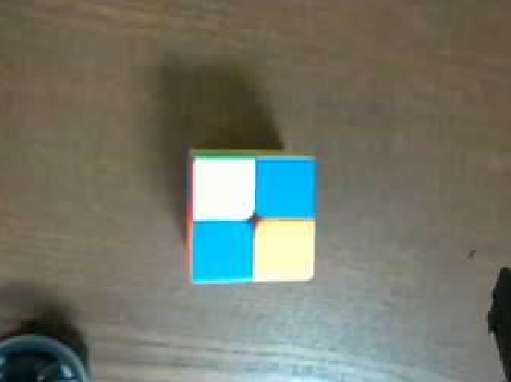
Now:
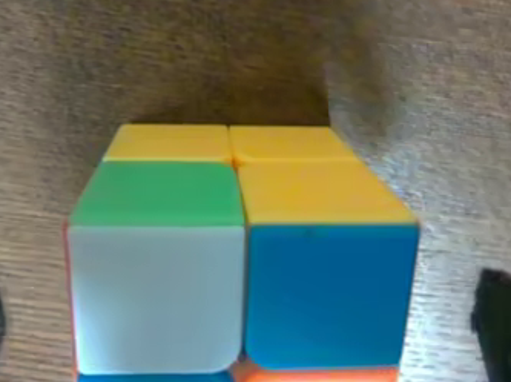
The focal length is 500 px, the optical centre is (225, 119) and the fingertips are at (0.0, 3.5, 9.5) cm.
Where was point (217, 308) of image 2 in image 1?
[246, 191]
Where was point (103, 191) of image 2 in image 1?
[201, 154]
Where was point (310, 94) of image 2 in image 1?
[271, 135]
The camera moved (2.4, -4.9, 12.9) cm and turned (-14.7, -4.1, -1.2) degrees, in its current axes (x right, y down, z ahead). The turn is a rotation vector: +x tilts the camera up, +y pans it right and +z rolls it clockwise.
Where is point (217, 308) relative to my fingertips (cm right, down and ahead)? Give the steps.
Match in image 1: (246, 191)
Lens distortion: small
With the camera's turn undone = (246, 191) rotated by (14.7, 4.1, 1.2) degrees = (282, 63)
Disparity in y = 63 - 308 = -245 px
Pixels from centre = 63 - 119 = -56 px
Depth = (focal length * move down - pixels from centre * move ahead) / disparity = (500 * (-4.9) - (-56) * 12.9) / (-245) = (-2450 - (-722.4)) / (-245) = -1727.6 / (-245) = 7.1 cm
Right of the camera = (x - centre x) * depth / focal length = (217 - 225) * 7.1 / 500 = -0.1 cm
Down from the camera = (y - centre y) * depth / focal length = (308 - 119) * 7.1 / 500 = 2.7 cm
Offset = (right, down, depth) - fingertips = (-0.1, 2.7, 7.1) - (0.0, 3.5, 9.5) = (-0.1, -0.8, -2.4) cm
Between the fingers? maybe
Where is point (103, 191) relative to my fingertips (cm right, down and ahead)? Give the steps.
Match in image 1: (201, 154)
Lens distortion: small
With the camera's turn undone = (201, 154) rotated by (14.7, 4.1, 1.2) degrees = (238, 24)
Disparity in y = 24 - 191 = -167 px
Pixels from centre = 24 - 119 = -95 px
Depth = (focal length * move down - pixels from centre * move ahead) / disparity = (500 * (-4.9) - (-95) * 12.9) / (-167) = (-2450 - (-1225.5)) / (-167) = -1224.5 / (-167) = 7.3 cm
Right of the camera = (x - centre x) * depth / focal length = (103 - 225) * 7.3 / 500 = -1.8 cm
Down from the camera = (y - centre y) * depth / focal length = (191 - 119) * 7.3 / 500 = 1.1 cm
Offset = (right, down, depth) - fingertips = (-1.8, 1.1, 7.3) - (0.0, 3.5, 9.5) = (-1.8, -2.4, -2.2) cm
Between the fingers? no
